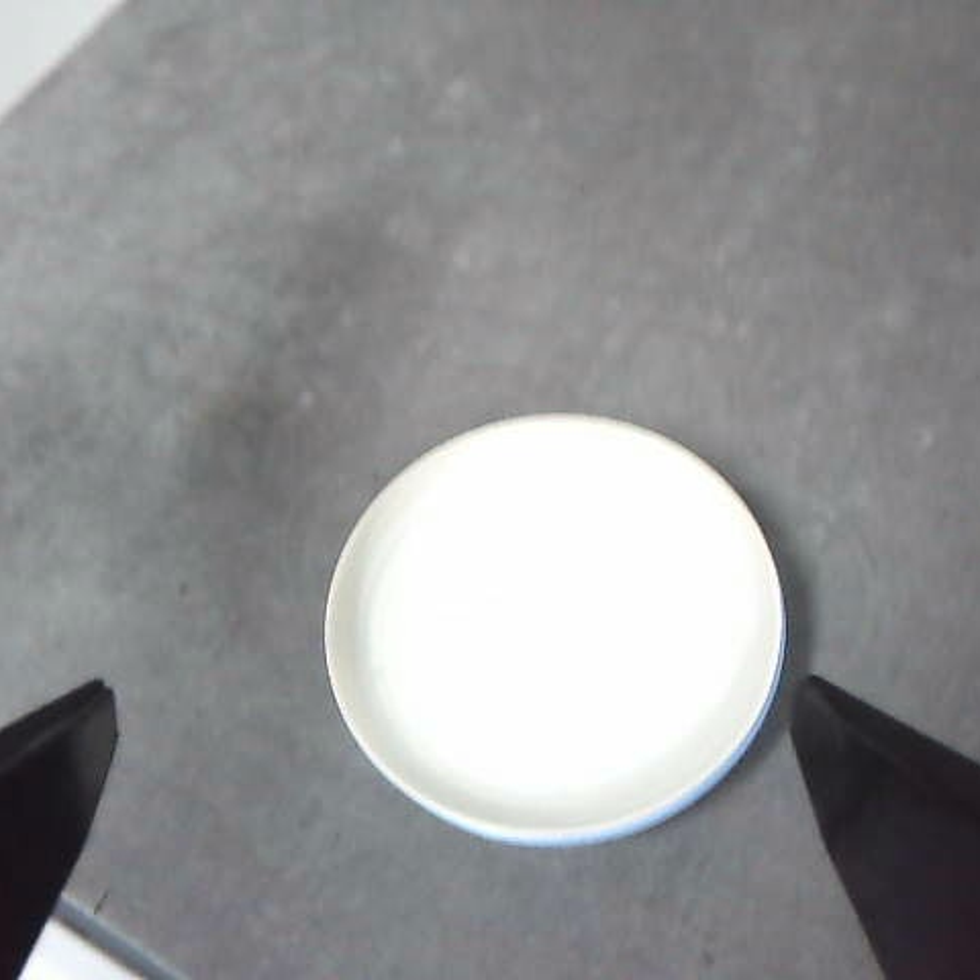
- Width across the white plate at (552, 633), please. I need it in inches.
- 8.2 in
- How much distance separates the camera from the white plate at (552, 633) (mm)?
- 431 mm
